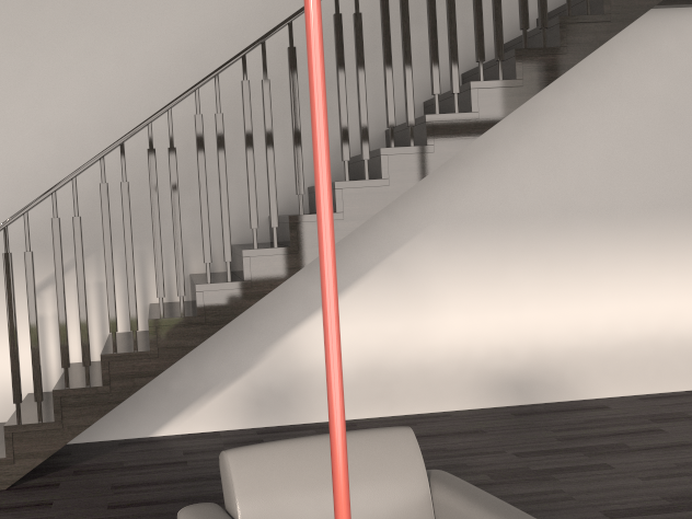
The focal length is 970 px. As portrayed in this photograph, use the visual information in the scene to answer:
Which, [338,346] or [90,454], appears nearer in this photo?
[338,346]

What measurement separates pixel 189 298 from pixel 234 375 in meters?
0.60

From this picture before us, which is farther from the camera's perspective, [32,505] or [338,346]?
[32,505]

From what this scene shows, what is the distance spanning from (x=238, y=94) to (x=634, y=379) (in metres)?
3.40

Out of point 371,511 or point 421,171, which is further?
point 421,171

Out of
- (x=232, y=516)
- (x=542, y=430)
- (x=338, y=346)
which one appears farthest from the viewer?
(x=542, y=430)

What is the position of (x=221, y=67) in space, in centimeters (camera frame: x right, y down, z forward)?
(-69, -107, 537)

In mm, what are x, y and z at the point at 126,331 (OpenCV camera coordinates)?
(-1445, 473, 6307)

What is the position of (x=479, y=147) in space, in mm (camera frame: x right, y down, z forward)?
(904, -768, 6712)

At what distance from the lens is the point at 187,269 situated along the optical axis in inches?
251

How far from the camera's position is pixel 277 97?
21.1 ft

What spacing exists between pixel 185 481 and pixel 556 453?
207cm

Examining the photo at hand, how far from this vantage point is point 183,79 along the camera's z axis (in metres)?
6.31

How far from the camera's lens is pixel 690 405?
6.60m

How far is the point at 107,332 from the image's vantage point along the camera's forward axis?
6.28m

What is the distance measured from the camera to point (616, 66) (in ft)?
22.6

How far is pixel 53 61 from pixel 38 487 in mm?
2699

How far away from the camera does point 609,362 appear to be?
6.96 m

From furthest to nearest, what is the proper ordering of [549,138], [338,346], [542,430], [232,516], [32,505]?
[549,138]
[542,430]
[32,505]
[232,516]
[338,346]

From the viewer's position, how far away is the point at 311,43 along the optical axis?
902mm

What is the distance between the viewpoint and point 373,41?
6.54m

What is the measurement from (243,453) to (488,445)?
3.04 metres

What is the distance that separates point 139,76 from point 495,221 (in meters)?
2.60
